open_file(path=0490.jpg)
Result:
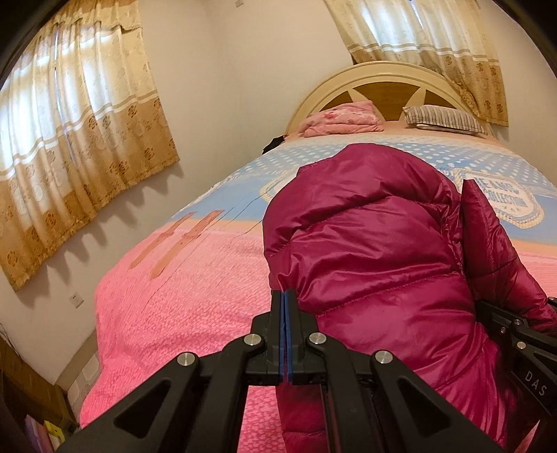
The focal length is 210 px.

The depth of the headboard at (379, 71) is 117 centimeters.
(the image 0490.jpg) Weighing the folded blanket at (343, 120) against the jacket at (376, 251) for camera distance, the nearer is the jacket.
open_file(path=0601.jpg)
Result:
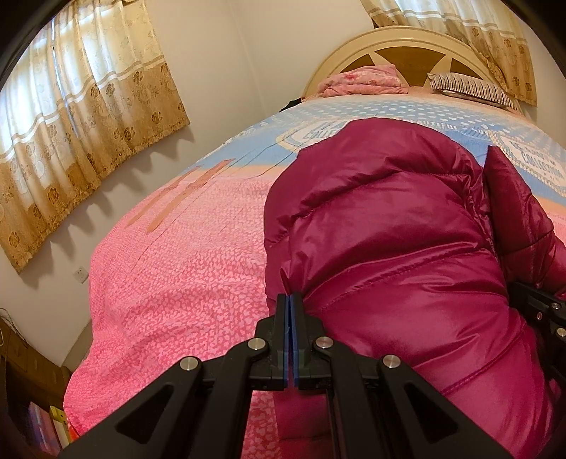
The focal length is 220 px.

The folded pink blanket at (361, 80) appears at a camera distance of 98 centimeters.
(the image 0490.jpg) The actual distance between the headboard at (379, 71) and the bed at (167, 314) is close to 195 centimeters.
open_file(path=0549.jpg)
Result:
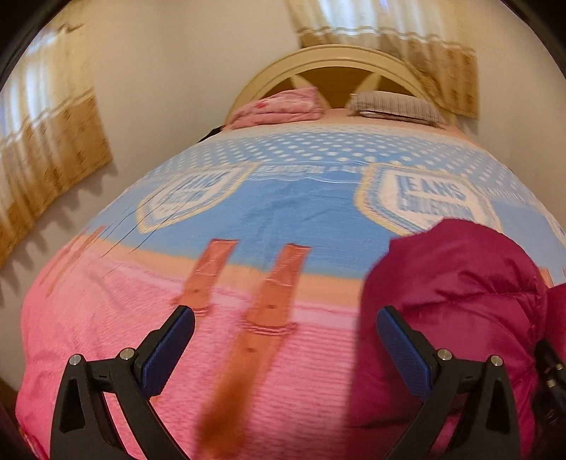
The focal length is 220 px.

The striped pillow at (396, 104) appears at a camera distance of 98 centimeters.
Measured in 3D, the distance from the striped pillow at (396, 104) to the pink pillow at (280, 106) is 71 centimeters.
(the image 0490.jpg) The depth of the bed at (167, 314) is 30 centimeters.
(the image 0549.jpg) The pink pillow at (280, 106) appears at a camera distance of 111 centimeters.
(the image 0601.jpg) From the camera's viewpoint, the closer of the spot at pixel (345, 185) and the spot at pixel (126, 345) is the spot at pixel (345, 185).
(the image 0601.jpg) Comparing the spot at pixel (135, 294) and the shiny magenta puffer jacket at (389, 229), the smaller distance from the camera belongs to the shiny magenta puffer jacket at (389, 229).
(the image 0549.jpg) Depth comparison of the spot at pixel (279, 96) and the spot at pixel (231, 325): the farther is the spot at pixel (279, 96).
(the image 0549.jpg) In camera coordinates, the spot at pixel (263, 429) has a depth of 13 centimeters.
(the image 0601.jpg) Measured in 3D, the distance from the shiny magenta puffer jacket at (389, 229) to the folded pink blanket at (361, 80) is 138 centimeters.
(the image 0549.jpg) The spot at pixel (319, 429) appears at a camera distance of 13 centimeters.
